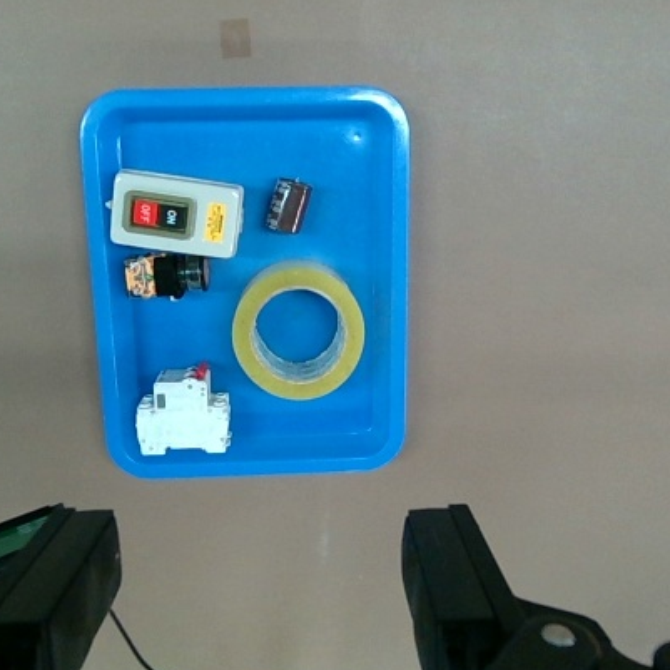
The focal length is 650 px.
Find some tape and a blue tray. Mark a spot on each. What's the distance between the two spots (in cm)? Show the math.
Tape: at (309, 378), depth ≈ 55.0 cm
Blue tray: at (336, 139), depth ≈ 54.8 cm
Difference in the image plane ≈ 20.3 cm
Depth difference = 55.0 − 54.8 = 0.2 cm
Total distance = √(difference in the image plane² + depth difference²) = √(20.3² + 0.2²) = 20.3 cm
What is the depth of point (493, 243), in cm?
57.4
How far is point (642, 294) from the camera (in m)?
0.590
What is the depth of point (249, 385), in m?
0.593
